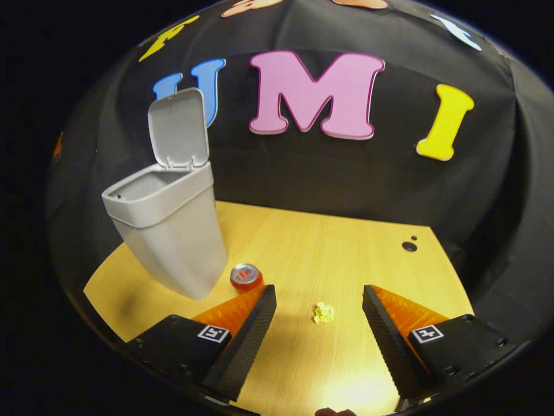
Looking at this photo, is pixel <328, 158> farther from the camera than pixel <198, 286>?
=> Yep
Please compute the straight-line distance between pixel <239, 208> and pixel <328, 158>. Answer in a sentence.
=> The distance separating pixel <239, 208> and pixel <328, 158> is roughly 393 mm.
In this picture, how far from the camera is pixel <417, 190>? Answer in a sentence.
=> Looking through the camera, pixel <417, 190> is about 532 mm away.
Is pixel <424, 243> nearer than 200 mm to the camera or not?
=> Nope
need distance pixel <441, 232> to pixel <441, 165>
Answer in a sentence.
=> Between pixel <441, 232> and pixel <441, 165>, the distance is 405 mm.
Find the distance between pixel <239, 208> and the camera. Answer in a sentence.
=> The estimated depth of pixel <239, 208> from the camera is 716 mm.
camera distance: pixel <441, 232> less than pixel <441, 165>?
=> Nope
How far off is pixel <417, 190> from pixel <198, 286>? Answer in a sentence.
=> The real-world distance between pixel <198, 286> and pixel <417, 190> is approximately 758 mm.
